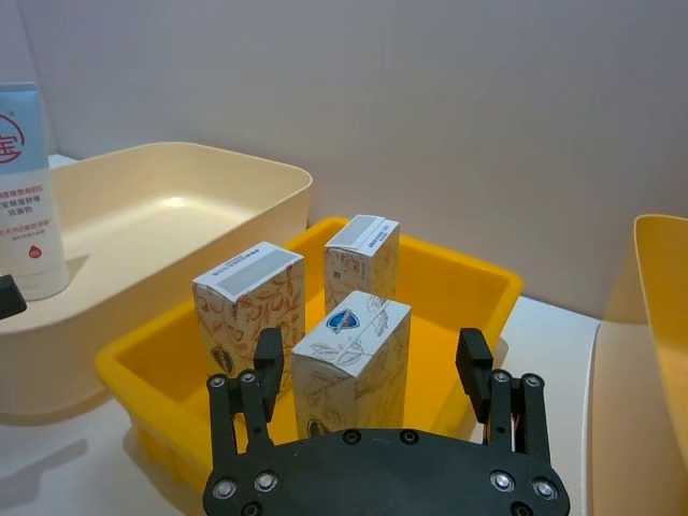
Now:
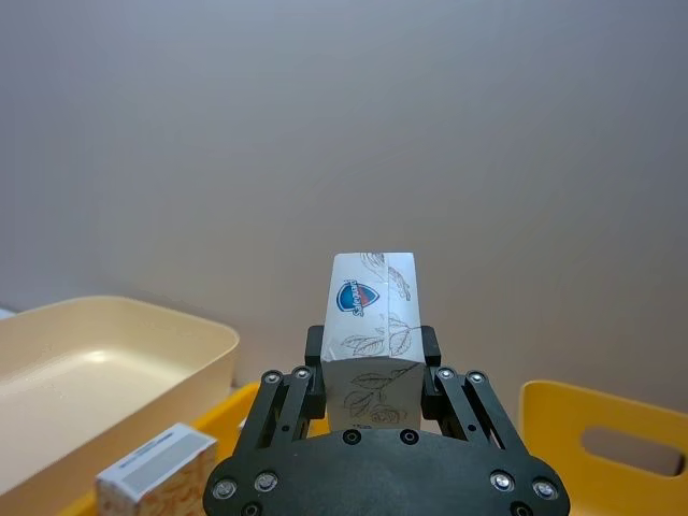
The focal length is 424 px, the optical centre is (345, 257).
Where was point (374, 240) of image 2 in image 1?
[465, 55]
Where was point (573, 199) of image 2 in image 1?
out of view
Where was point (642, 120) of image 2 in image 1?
out of view
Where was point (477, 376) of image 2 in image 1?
on the gripper
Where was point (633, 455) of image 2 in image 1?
out of view
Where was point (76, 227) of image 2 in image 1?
[137, 70]
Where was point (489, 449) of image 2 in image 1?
on the gripper
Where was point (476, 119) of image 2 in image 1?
out of view
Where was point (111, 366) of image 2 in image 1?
[189, 210]
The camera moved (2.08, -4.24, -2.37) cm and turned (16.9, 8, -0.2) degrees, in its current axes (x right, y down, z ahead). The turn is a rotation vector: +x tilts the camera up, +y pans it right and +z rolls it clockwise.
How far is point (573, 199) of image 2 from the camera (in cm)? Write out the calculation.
In image 1: out of view, so can't triangulate
Depth by eye ≈ 36.6 cm
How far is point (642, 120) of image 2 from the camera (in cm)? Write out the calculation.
In image 1: out of view, so can't triangulate
Depth by eye ≈ 33.9 cm
